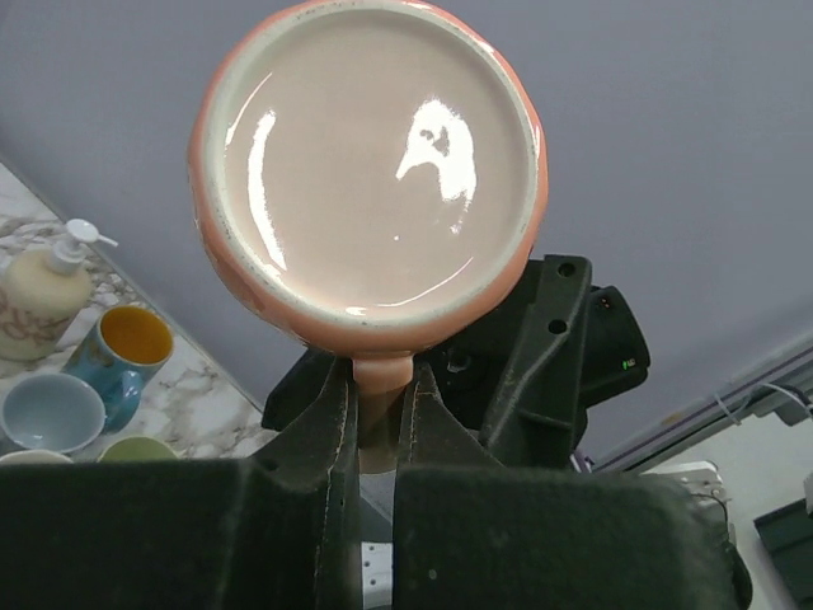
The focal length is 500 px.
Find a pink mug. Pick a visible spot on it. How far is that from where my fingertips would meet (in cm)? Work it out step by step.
Where the fingertips would meet: at (388, 374), depth ~ 14.9 cm
Pink mug: at (369, 159), depth ~ 10.9 cm
Forward = object depth - fingertip depth = 10.9 - 14.9 = -4.0 cm
Right of the fingertips ~ -0.3 cm
Down from the fingertips ~ -5.2 cm
Distance = sqrt(forward**2 + right**2 + down**2) = sqrt((-4.0)**2 + (-0.3)**2 + (-5.2)**2) = 6.6 cm
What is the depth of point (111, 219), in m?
0.767
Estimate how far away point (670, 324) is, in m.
0.630
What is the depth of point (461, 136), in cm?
11.3
